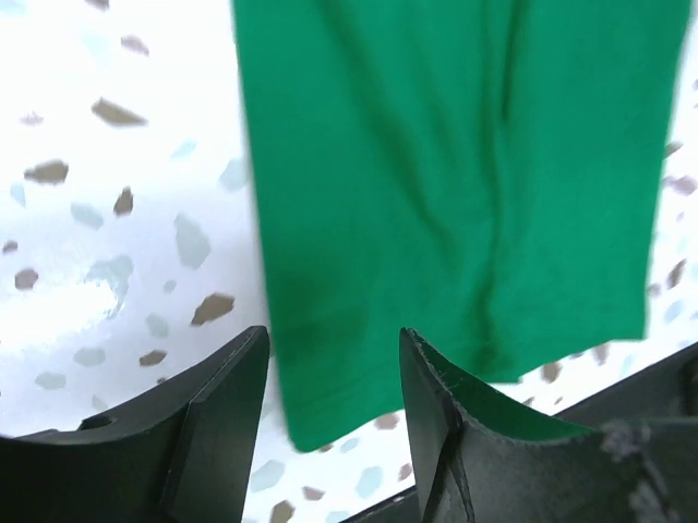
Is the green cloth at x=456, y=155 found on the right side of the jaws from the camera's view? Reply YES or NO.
YES
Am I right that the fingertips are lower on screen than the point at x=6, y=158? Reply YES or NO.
YES.
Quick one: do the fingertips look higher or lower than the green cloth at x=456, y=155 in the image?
In the image, the fingertips appear lower than the green cloth at x=456, y=155.
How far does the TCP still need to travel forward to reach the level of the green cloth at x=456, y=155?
8.8 cm more.
